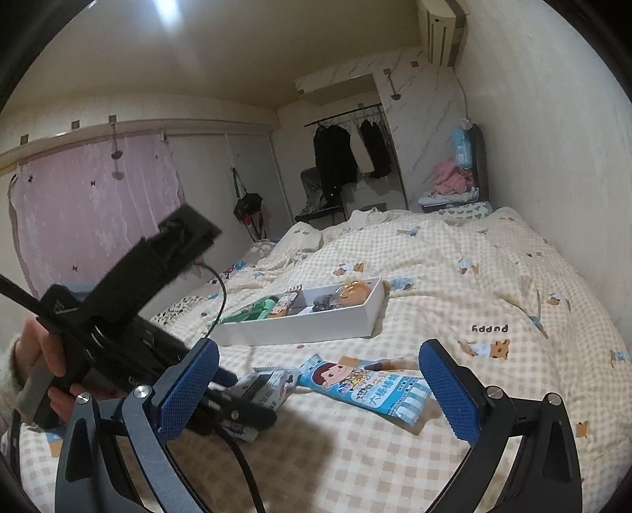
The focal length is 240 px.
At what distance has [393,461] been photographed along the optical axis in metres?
0.108

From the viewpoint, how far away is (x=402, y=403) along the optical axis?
142mm

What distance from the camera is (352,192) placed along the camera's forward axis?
8.853 ft

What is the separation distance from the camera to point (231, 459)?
120mm

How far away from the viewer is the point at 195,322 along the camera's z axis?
612mm

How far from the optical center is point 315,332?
0.299m

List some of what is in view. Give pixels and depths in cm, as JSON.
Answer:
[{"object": "blue packet", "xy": [367, 387], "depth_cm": 17.1}, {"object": "clothes rack", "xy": [347, 154], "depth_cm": 230.3}, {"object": "orange toy", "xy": [355, 292], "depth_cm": 39.4}, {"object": "tray", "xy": [296, 334], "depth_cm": 30.9}]

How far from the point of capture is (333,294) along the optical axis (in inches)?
18.95

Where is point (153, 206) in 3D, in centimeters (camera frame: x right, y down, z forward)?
(-120.6, -46.7, 143.6)

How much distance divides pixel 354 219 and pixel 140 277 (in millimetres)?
1135

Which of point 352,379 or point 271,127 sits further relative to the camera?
point 271,127

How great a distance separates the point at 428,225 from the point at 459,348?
16.35 inches

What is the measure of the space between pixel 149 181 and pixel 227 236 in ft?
2.983

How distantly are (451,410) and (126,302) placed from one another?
0.508ft

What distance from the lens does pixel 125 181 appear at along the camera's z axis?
1.212 metres

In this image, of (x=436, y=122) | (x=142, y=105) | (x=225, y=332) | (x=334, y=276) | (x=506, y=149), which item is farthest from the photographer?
(x=436, y=122)

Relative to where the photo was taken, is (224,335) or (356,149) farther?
(356,149)

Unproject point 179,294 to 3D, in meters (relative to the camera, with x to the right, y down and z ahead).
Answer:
(-1.043, 0.186, 1.612)
